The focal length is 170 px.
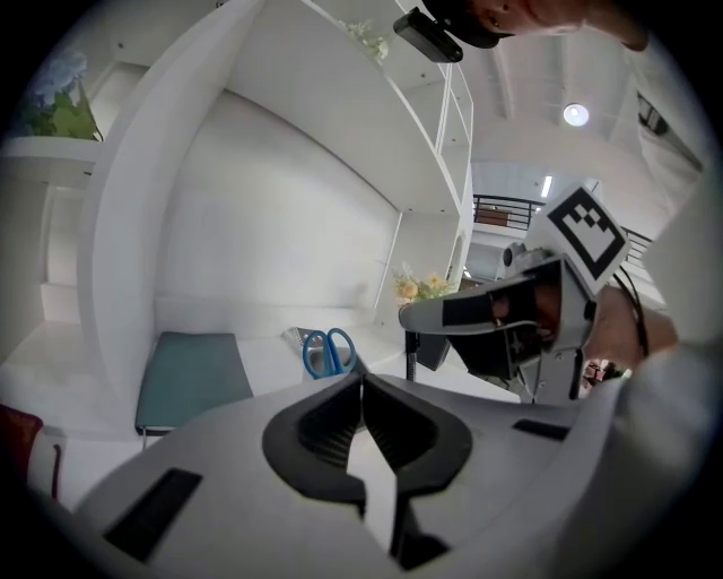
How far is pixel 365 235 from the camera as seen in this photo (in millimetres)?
578

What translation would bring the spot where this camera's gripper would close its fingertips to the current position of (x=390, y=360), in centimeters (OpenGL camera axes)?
(7.4, -14.9, -35.3)

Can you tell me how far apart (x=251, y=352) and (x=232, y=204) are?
1.002 feet

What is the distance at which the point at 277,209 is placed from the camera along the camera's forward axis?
34.6cm

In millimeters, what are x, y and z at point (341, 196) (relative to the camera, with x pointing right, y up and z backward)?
(-58, 273, -460)

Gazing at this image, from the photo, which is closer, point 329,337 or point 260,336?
point 329,337

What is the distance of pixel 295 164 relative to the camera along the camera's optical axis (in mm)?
337

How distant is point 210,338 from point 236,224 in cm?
23.7

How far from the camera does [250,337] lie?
0.35 metres

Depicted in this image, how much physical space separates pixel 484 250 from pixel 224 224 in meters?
5.14

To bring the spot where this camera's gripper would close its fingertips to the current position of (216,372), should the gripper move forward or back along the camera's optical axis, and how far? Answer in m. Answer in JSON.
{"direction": "forward", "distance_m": 0.089}

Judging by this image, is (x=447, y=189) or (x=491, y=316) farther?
(x=447, y=189)

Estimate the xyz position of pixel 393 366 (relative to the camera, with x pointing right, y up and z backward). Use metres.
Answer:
(0.087, -0.209, -0.432)

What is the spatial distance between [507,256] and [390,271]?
56.4 cm

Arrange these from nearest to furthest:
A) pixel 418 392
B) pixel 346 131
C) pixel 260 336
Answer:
pixel 418 392 → pixel 346 131 → pixel 260 336

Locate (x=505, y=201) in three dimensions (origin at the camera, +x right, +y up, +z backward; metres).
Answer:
(3.700, 2.257, -3.324)

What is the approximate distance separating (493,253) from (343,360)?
5.06 m

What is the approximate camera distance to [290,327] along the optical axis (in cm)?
43.1

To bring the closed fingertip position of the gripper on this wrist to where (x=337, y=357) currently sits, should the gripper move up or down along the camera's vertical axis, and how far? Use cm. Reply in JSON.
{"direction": "down", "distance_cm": 3.4}

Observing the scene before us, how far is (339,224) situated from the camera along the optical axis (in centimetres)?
48.7

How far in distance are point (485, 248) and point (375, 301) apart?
15.238 feet

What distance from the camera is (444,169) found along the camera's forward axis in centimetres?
34.8

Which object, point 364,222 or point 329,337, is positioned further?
point 364,222

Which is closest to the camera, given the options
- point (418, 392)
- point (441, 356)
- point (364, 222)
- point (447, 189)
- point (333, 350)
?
point (418, 392)

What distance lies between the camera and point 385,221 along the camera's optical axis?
63.5cm

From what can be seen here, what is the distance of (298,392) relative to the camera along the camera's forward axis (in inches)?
2.88

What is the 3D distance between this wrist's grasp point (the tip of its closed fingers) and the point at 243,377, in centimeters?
23.4
